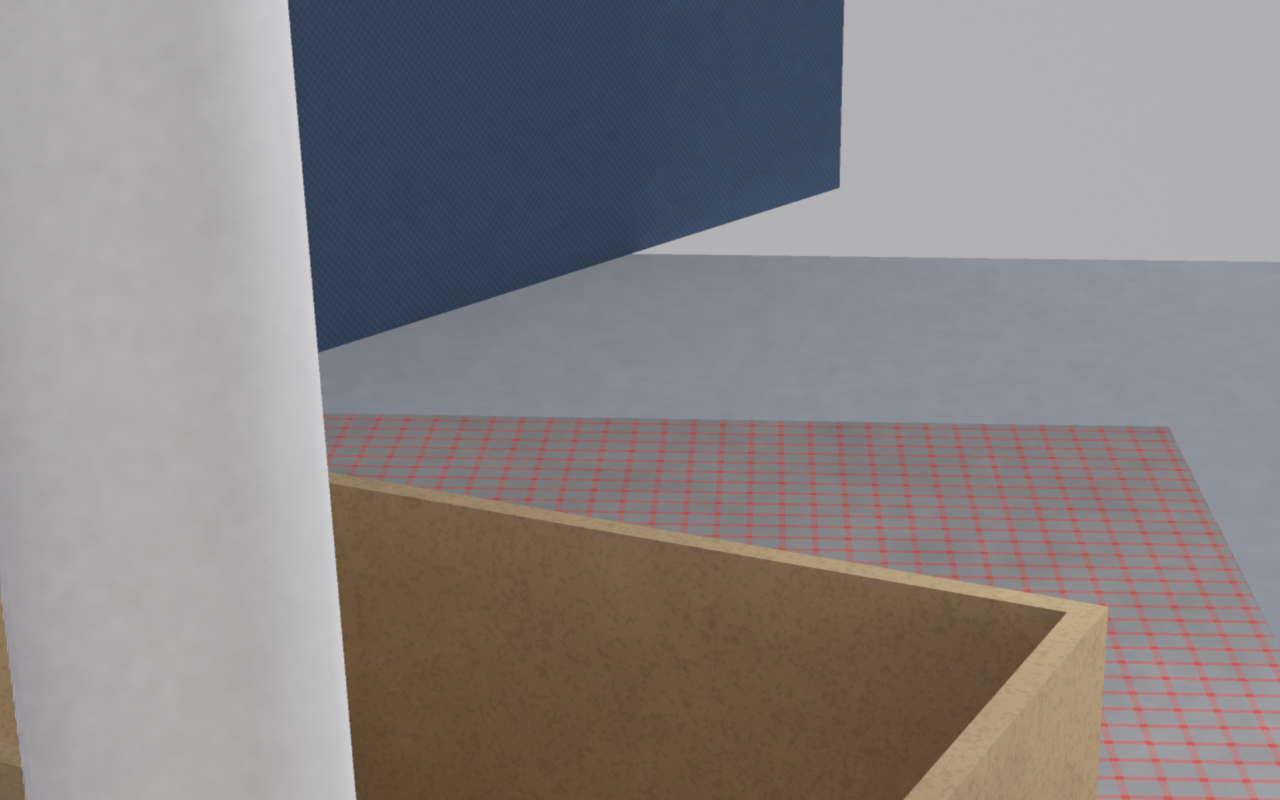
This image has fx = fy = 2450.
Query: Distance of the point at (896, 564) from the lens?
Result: Looks like 146.7 centimetres.
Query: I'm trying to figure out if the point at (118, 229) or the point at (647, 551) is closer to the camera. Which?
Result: The point at (118, 229), by the look of it.
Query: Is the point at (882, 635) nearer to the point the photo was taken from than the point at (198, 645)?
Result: Nope.
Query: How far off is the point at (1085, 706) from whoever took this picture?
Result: Somewhere near 94.2 centimetres.
